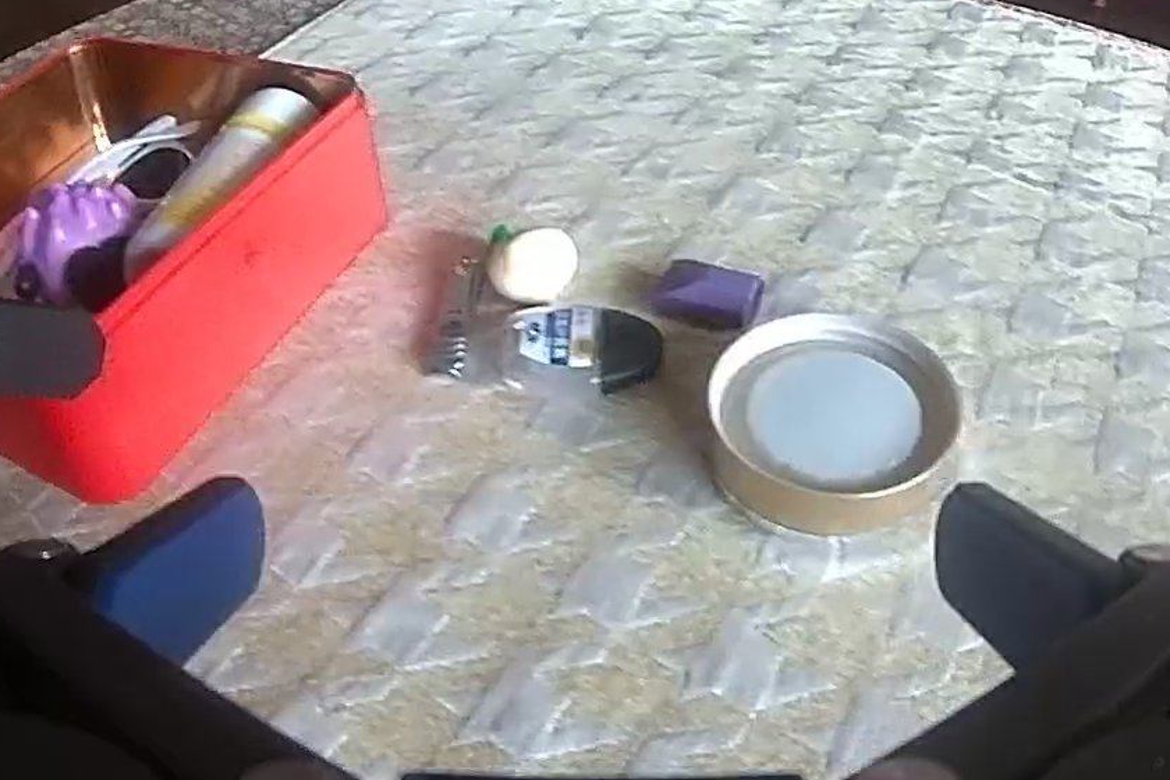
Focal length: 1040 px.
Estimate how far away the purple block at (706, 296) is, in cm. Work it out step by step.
Actual size ≈ 3.9 cm
Edge pixels: (653, 285), (761, 308)
Apparent size = sqrt((761 - 653)^2 + (308 - 285)^2) = 110 px
Depth = focal length * actual size / apparent size = 1040 * 3.9 / 110 = 36.9 cm
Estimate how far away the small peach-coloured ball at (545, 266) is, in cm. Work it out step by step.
Actual size ≈ 3.3 cm
Edge pixels: (485, 265), (578, 267)
Apparent size = sqrt((578 - 485)^2 + (267 - 265)^2) = 93 px
Depth = focal length * actual size / apparent size = 1040 * 3.3 / 93 = 36.9 cm
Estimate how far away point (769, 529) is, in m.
0.295
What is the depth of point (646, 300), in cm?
37.5
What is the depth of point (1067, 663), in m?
0.070
